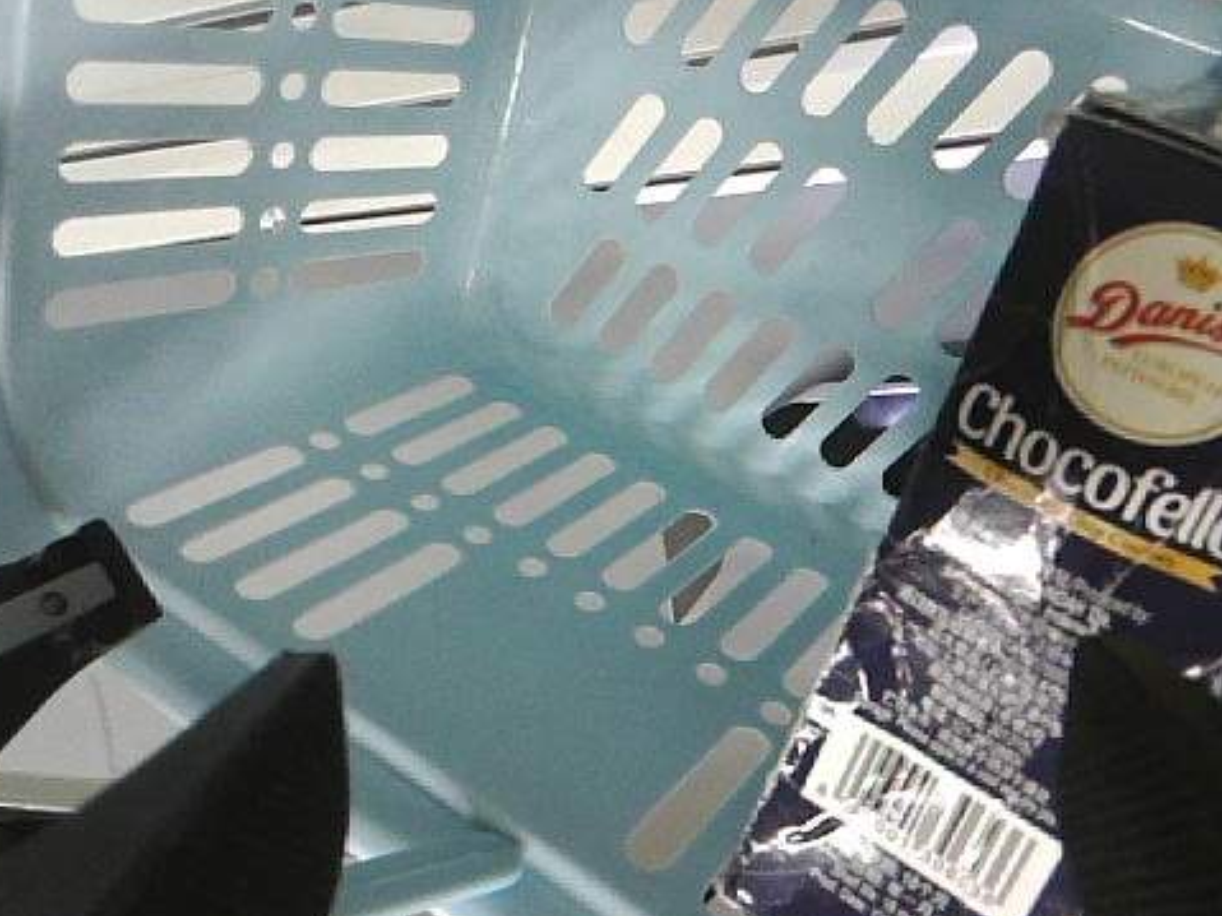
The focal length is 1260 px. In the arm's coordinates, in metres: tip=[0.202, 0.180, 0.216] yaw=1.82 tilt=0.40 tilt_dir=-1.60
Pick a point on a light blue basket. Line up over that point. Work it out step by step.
Light blue basket: pixel (417, 399)
Going straight down, the gripper lands at: (833, 573)
Error right in the picture ≈ -0.157 m
Error up in the picture ≈ -0.024 m, after correcting for the viewing angle (in raw pixels, the point is above the landing spot)
Picture right, in the arm's axes = (cos(yaw), sin(yaw)) = (cos(1.82), sin(1.82)) = (-0.247, 0.969)
Picture up, in the arm's axes = (-sin(yaw), cos(yaw)) = (-0.969, -0.247)
Move = error right · picture right + error up · picture up = -0.157 · (-0.247, 0.969) + (-0.024) · (-0.969, -0.247) = (0.062, -0.146) m
Target = tip + move = (0.202, 0.180) + (0.062, -0.146) = (0.264, 0.034) m
Distance to move = √(0.062² + (-0.146)²) = 0.159 m
Lined up to begin with (within 0.02 m)? 0.159 ≥ 0.02, so no
